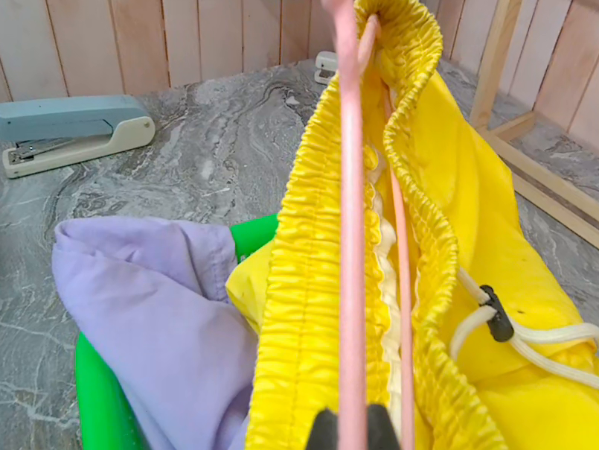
**Say whether the spot at pixel (208, 13) is located less than 2000 millimeters from the camera that shot this. Format: JSON**
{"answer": true}

**The spot at pixel (135, 395) and the spot at pixel (560, 88): which one is nearer to the camera? Format: JSON**
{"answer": "spot at pixel (135, 395)"}

**Tell me the distance between the spot at pixel (566, 62) and the spot at pixel (560, 88). (in millimetres) Format: JSON**
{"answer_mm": 37}

**please estimate depth for the spot at pixel (39, 215)
(in millimetres) Format: JSON**
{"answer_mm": 513}

**what depth is the spot at pixel (466, 54) at
(in millimetres) Format: JSON**
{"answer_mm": 813}

**what is distance of the spot at pixel (566, 62) to the camera
(in millimetres) Format: JSON**
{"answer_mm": 660}

**Give me the range from the camera to the spot at pixel (502, 277). (in millimetres) Format: JSON**
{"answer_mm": 275}

